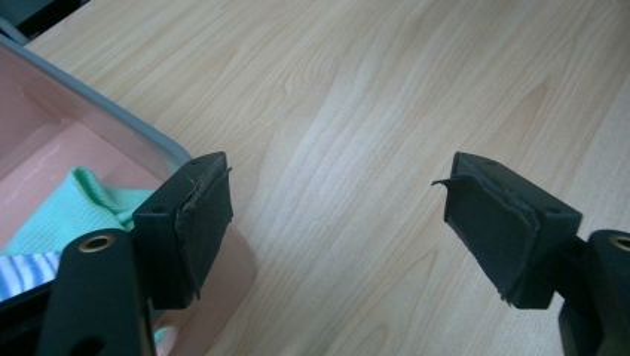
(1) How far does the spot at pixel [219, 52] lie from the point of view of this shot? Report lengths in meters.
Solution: 0.295 meters
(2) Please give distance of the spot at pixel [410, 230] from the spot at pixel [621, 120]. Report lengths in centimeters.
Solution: 14.9 centimeters
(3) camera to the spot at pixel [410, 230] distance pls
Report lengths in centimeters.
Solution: 18.5 centimeters
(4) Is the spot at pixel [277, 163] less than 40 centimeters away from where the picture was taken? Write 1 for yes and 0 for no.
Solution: 1
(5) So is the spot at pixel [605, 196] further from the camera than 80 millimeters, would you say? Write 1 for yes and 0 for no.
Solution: 1
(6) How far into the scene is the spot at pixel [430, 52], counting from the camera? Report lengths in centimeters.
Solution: 25.1 centimeters
